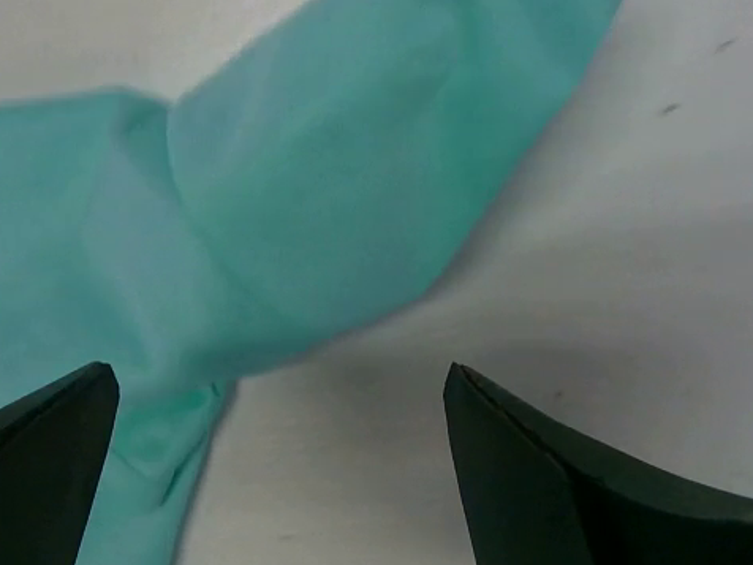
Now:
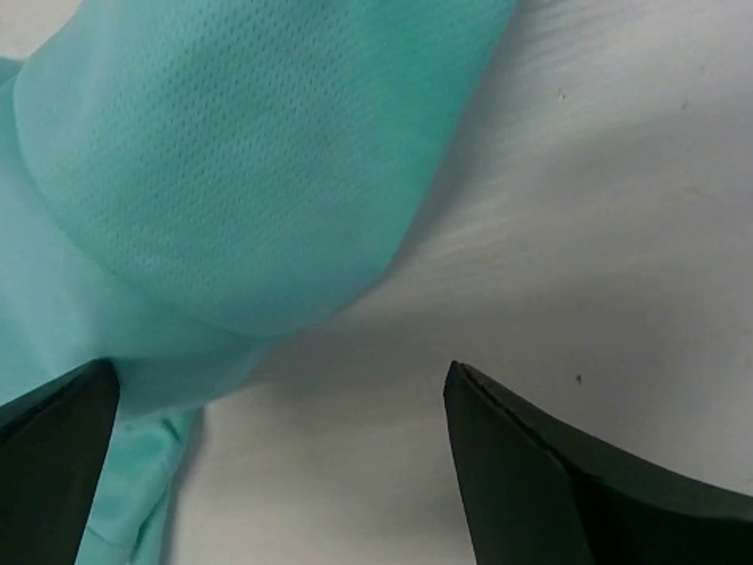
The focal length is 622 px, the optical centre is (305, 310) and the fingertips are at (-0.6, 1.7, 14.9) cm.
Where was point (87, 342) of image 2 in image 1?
[193, 319]
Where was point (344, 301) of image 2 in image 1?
[383, 311]
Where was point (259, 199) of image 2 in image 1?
[343, 231]
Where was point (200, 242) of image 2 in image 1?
[295, 255]
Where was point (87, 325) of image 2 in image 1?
[197, 306]
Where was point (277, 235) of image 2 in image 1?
[351, 255]
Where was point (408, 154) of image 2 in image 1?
[456, 217]
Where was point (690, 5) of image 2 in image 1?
[663, 129]
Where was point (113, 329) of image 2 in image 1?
[213, 312]
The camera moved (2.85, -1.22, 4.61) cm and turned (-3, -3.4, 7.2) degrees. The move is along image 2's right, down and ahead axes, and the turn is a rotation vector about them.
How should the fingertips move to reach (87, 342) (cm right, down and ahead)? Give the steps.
In image 1: (193, 319)
Lens distortion: small
Without the rotation = (193, 319) rotated by (3, 3.4, -7.2) degrees = (231, 298)
Disparity in x = 231 - 87 = 144 px
Pixels from centre = 231 - 305 = -74 px
Depth = (focal length * move right - pixels from centre * move ahead) / disparity = (622 * 2.85 - (-74) * 4.61) / 144 = (1772.7 - (-341.14)) / 144 = 2113.84 / 144 = 14.7 cm
Right of the camera = (x - centre x) * depth / focal length = (87 - 305) * 14.7 / 622 = -5.2 cm
Down from the camera = (y - centre y) * depth / focal length = (342 - 310) * 14.7 / 622 = 0.8 cm
Offset = (right, down, depth) - fingertips = (-5.2, 0.8, 14.7) - (-0.6, 1.7, 14.9) = (-4.6, -0.9, -0.2) cm
Between the fingers? maybe
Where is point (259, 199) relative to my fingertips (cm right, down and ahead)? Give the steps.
In image 1: (343, 231)
Lens distortion: small
Without the rotation = (343, 231) rotated by (3, 3.4, -7.2) degrees = (368, 191)
Disparity in x = 368 - 259 = 109 px
Pixels from centre = 368 - 305 = 63 px
Depth = (focal length * move right - pixels from centre * move ahead) / disparity = (622 * 2.85 - 63 * 4.61) / 109 = (1772.7 - 290.43) / 109 = 1482.27 / 109 = 13.6 cm
Right of the camera = (x - centre x) * depth / focal length = (259 - 305) * 13.6 / 622 = -1.0 cm
Down from the camera = (y - centre y) * depth / focal length = (199 - 310) * 13.6 / 622 = -2.4 cm
Offset = (right, down, depth) - fingertips = (-1.0, -2.4, 13.6) - (-0.6, 1.7, 14.9) = (-0.4, -4.1, -1.3) cm
Between the fingers? no
